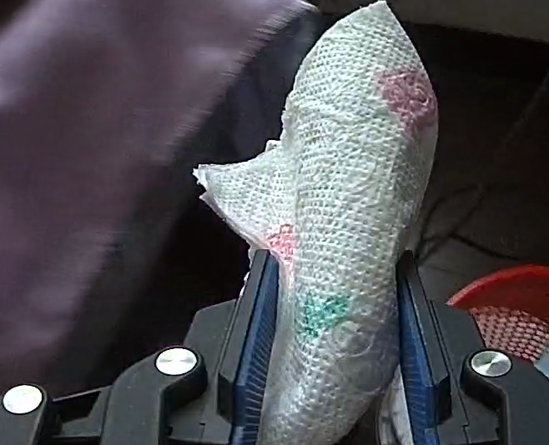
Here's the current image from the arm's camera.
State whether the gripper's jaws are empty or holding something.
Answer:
Holding something
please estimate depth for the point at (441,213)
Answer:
Roughly 923 millimeters.
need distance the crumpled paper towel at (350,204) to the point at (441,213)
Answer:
Best guess: 860 millimeters.
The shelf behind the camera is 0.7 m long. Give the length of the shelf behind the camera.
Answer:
The shelf behind the camera is 0.7 m long.
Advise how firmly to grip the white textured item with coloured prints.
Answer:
Gently, to avoid tearing it
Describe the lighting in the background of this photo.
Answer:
The background is dim, with much of it in dark shadow.
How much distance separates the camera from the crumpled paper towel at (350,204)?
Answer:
About 115 millimeters from the camera.
